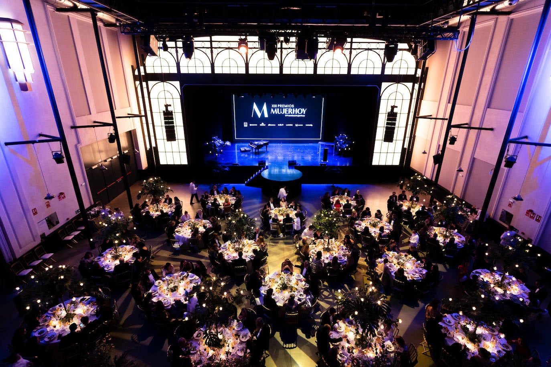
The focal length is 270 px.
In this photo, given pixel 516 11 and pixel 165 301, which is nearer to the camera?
pixel 165 301

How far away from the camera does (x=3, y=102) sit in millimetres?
8211

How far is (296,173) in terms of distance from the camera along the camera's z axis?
15758mm

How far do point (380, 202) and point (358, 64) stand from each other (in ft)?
26.9

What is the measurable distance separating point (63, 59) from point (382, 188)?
16961 mm

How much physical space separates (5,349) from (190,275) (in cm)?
441

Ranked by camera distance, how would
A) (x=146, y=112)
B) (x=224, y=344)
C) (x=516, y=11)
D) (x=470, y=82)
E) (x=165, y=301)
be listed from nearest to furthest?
(x=224, y=344), (x=165, y=301), (x=516, y=11), (x=470, y=82), (x=146, y=112)

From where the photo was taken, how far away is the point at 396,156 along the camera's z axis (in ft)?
57.4

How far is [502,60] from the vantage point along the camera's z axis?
35.7 feet

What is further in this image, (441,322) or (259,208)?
(259,208)

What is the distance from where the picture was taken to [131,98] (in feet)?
51.1

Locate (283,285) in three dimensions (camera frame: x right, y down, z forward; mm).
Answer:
(224, 2791, 7297)

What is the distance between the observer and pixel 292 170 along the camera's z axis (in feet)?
53.7

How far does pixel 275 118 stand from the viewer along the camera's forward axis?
20812mm

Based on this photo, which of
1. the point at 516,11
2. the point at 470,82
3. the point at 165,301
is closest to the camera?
the point at 165,301

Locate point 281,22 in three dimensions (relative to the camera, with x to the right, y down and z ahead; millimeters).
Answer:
(302, -8384, 13914)

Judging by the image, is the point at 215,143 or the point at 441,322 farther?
the point at 215,143

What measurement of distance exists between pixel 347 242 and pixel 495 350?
4.43 meters

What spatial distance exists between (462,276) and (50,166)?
14.7 metres

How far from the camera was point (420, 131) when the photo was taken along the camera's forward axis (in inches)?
648

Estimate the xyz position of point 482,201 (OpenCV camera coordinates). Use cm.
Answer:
(924, 81, 1195)

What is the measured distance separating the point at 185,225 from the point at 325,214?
216 inches

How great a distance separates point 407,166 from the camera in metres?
17.6
